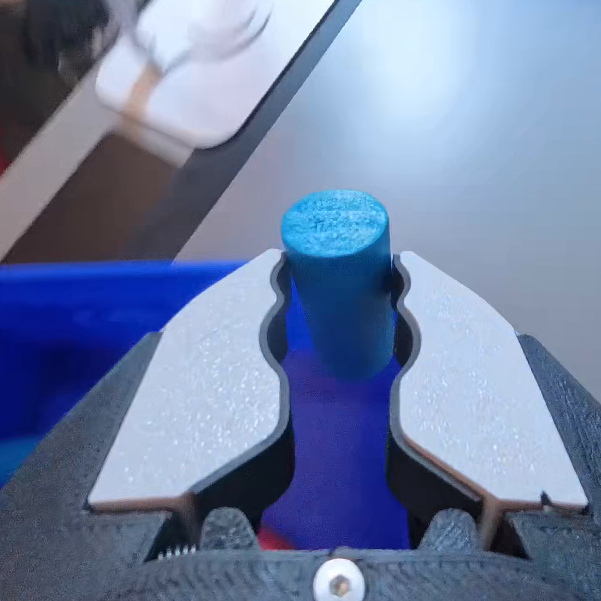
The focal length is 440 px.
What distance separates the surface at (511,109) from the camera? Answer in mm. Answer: 290 mm
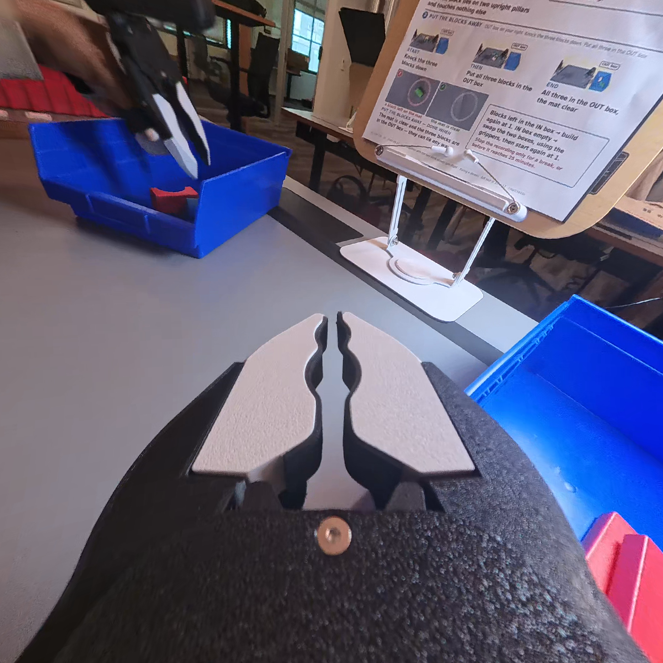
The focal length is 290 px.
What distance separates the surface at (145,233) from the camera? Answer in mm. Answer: 363 mm
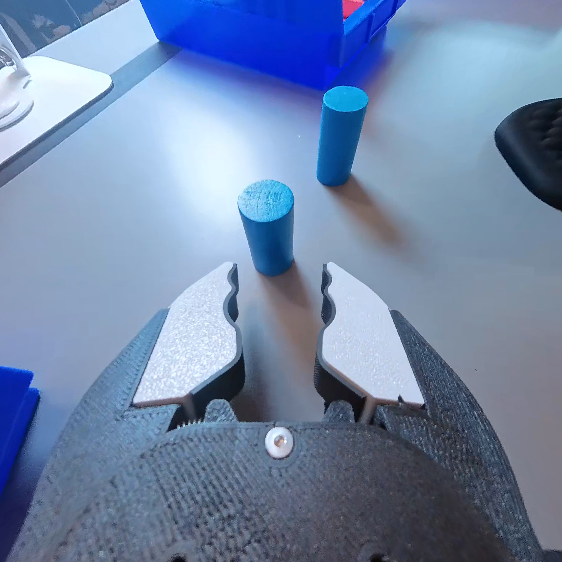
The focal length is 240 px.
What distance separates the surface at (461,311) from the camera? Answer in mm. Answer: 154 mm
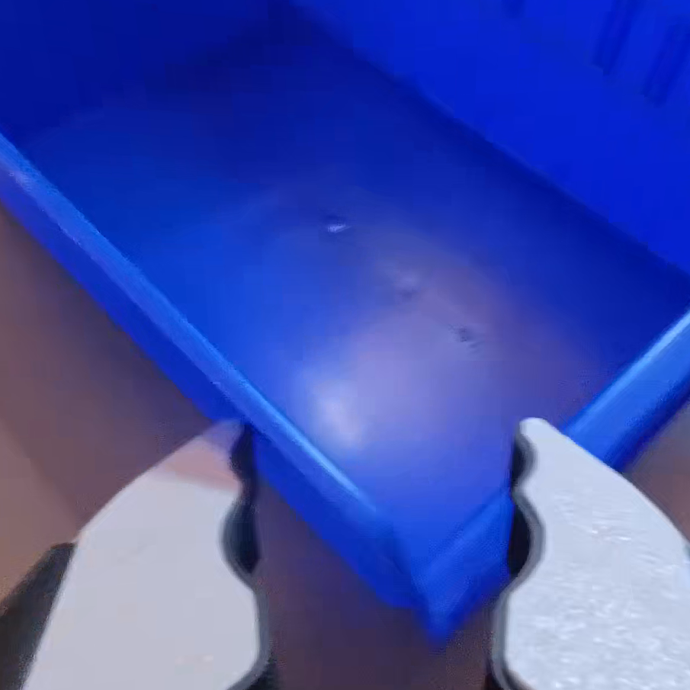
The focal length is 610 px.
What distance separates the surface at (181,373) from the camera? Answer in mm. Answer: 167 mm
